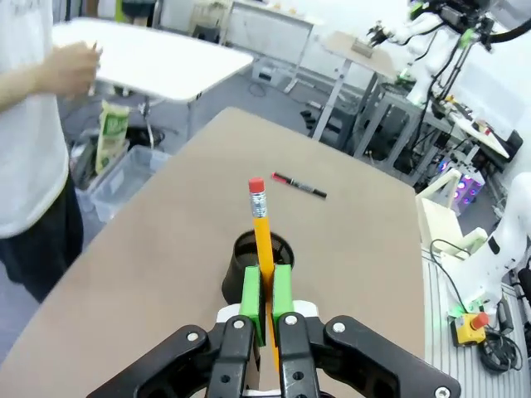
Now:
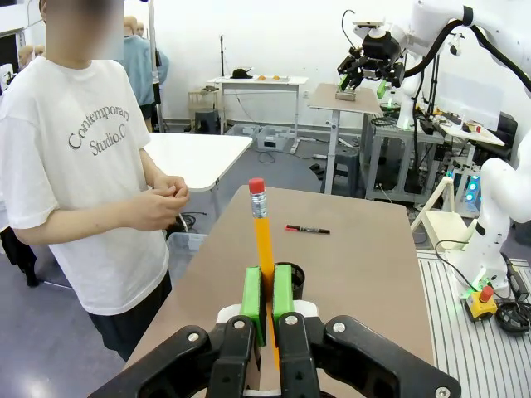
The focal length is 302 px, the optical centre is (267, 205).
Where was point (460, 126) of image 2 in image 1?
[470, 122]
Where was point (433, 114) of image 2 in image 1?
[445, 100]
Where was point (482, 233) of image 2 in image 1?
[495, 251]
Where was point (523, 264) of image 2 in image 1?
[511, 293]
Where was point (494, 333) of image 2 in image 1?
[473, 365]
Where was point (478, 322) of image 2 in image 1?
[460, 347]
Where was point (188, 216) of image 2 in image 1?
[158, 131]
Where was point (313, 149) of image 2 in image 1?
[308, 95]
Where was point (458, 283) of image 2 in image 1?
[448, 296]
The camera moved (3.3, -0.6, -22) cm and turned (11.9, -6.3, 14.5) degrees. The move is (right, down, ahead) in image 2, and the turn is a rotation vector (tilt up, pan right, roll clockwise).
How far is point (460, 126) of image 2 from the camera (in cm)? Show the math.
In image 1: (470, 122)
Lens distortion: too large to triangulate
Depth by eye ≈ 221.2 cm
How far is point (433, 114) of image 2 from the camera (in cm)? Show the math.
In image 1: (445, 100)
Lens distortion: too large to triangulate
Depth by eye ≈ 252.5 cm
